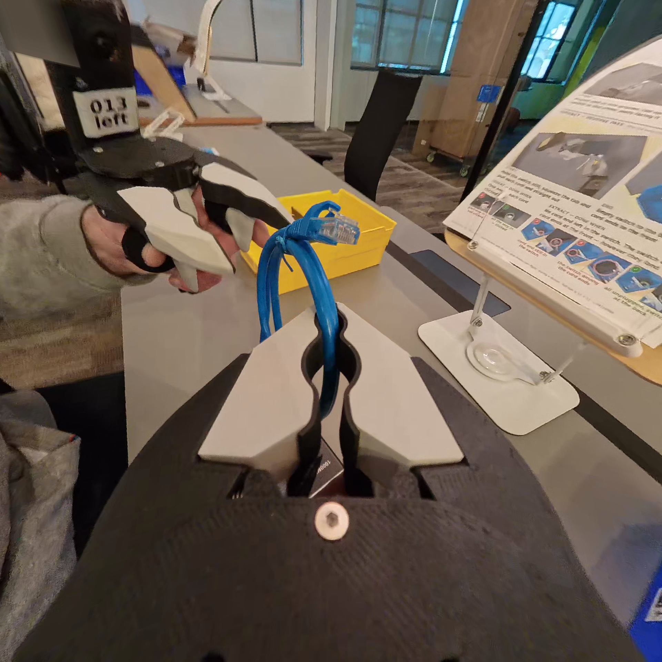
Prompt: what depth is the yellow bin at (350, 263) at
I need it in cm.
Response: 59.4 cm

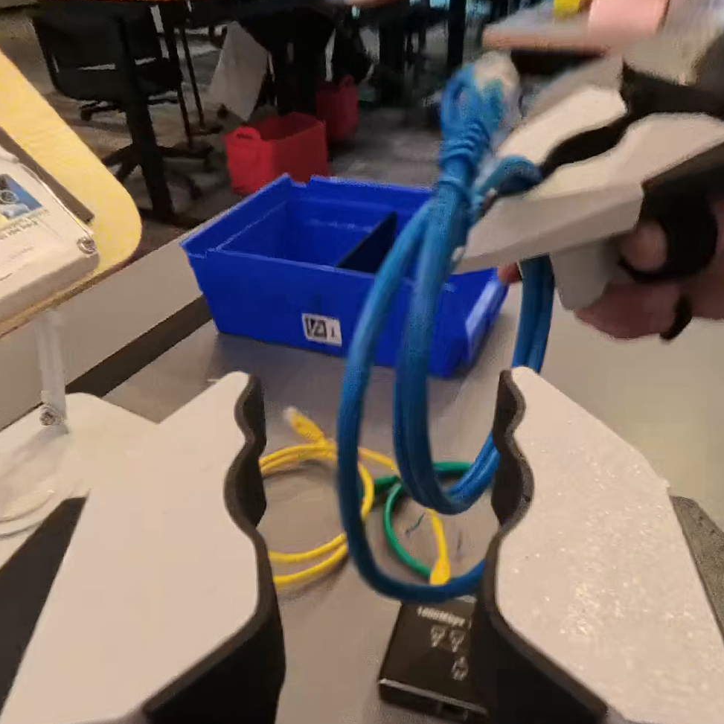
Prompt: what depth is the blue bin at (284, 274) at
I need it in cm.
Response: 56.5 cm

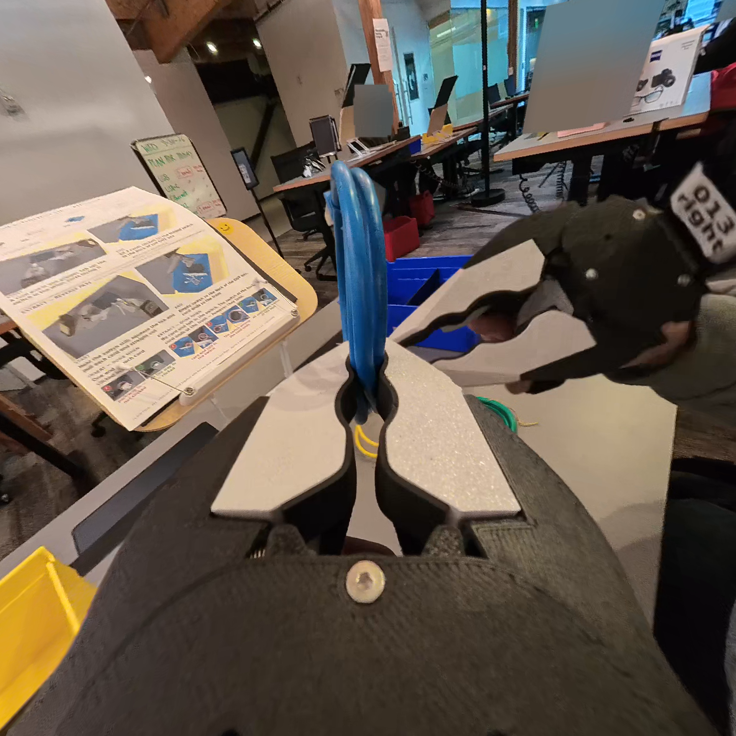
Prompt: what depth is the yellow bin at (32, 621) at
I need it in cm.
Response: 35.8 cm

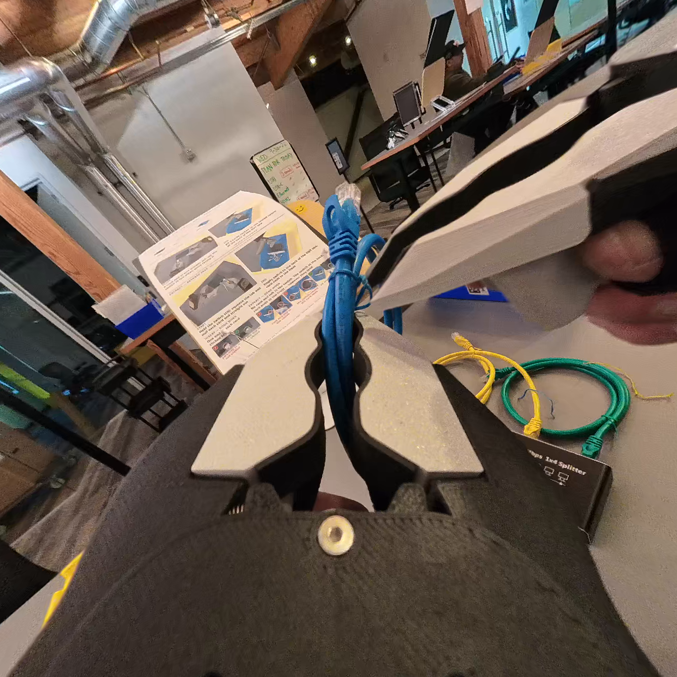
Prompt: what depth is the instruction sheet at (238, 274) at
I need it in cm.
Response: 50.3 cm

